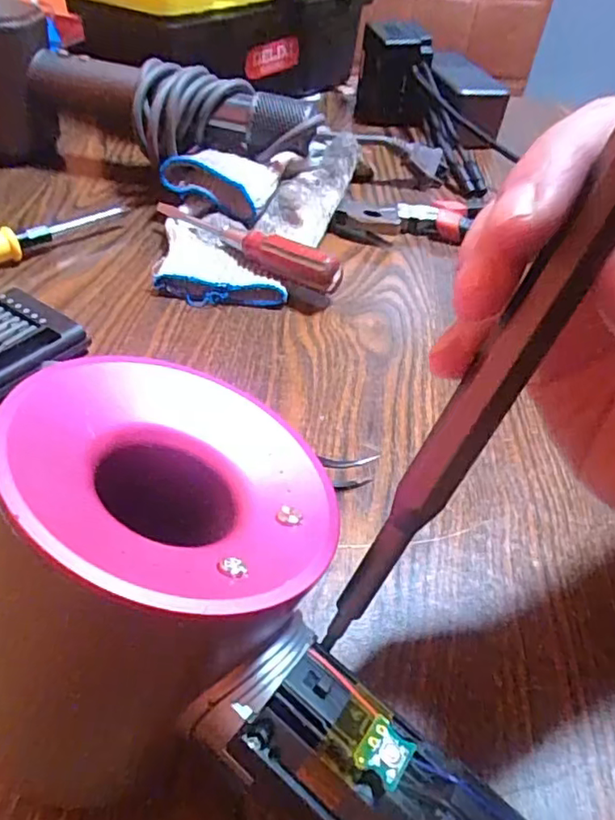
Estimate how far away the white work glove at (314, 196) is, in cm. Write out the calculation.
Endpoints: (340, 131), (286, 238)
Real size: about 8.4 cm
Size in pixels = sqrt((340 - 286)^2 + (238 - 131)^2) = 120 px
Focal length: about 600 px
Depth = focal length * real size / size in pixels = 600 * 8.4 / 120 = 42.0 cm
